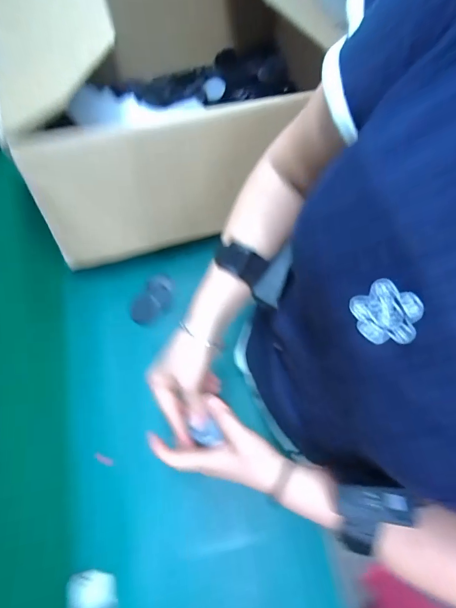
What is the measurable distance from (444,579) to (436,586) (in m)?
0.010

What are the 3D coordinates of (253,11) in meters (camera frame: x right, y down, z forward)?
(0.062, -0.715, 0.830)

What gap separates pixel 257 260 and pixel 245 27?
82.3cm

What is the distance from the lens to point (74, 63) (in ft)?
3.232

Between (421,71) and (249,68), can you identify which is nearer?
(421,71)

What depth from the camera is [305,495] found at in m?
0.331

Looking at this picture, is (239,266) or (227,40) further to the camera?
(227,40)

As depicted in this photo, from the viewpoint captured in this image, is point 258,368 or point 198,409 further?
point 258,368

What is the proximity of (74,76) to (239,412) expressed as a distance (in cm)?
111.1

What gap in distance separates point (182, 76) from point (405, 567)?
0.931 metres

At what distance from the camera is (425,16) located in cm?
18.6

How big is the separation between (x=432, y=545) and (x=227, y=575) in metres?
0.382

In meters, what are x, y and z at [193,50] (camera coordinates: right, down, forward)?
(-0.088, -0.649, 0.869)

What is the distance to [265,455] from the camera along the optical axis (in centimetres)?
34.4

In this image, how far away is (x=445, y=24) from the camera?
176mm

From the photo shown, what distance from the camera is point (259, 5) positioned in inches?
32.31

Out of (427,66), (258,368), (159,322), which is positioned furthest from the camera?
(159,322)

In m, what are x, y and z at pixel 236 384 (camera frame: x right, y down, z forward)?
(0.014, 0.127, 0.521)

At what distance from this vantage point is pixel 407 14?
0.198 m

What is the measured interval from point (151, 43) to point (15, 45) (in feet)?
1.224

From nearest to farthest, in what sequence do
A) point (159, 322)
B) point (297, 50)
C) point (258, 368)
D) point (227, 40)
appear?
point (258, 368), point (159, 322), point (297, 50), point (227, 40)

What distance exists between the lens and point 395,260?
19.3 cm

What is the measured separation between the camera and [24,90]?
1025 mm
